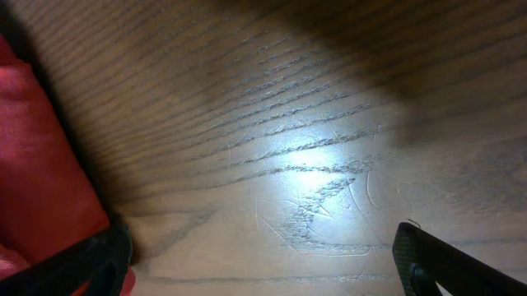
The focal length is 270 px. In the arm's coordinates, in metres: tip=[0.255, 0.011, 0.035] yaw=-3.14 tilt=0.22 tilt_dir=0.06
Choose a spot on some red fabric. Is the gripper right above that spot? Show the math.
Red fabric: at (52, 212)
Where the gripper would land: (282, 173)
Offset right in the image ≈ -0.129 m
Offset up in the image ≈ -0.028 m
Image right, in the arm's axes = (cos(yaw), sin(yaw)) = (cos(-3.14), sin(-3.14)) = (-1.000, -0.002)
Image up, in the arm's axes = (-sin(yaw), cos(yaw)) = (0.002, -1.000)
Move = offset right × image right + offset up × image up = -0.129 × (-1.000, -0.002) + (-0.028) × (0.002, -1.000) = (0.129, 0.028) m
Goal = tip + move = (0.255, 0.011) + (0.129, 0.028) = (0.384, 0.039) m
Distance to move = √(0.129² + 0.028²) = 0.132 m
Lined up (within 0.02 m)? 0.132 ≥ 0.02, so no
